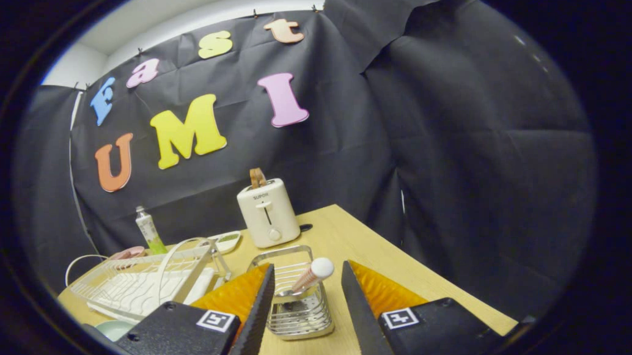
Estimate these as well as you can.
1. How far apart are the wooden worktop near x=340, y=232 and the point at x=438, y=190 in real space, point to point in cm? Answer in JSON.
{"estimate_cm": 45.2}
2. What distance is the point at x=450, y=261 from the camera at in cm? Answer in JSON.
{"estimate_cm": 58.4}
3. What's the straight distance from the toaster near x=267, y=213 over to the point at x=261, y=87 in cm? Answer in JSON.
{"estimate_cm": 71.6}
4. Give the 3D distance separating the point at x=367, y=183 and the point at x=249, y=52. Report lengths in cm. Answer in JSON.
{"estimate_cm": 100.1}
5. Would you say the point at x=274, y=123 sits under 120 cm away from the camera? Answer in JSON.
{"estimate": true}
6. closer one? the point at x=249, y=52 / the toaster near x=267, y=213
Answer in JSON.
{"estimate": "toaster near x=267, y=213"}
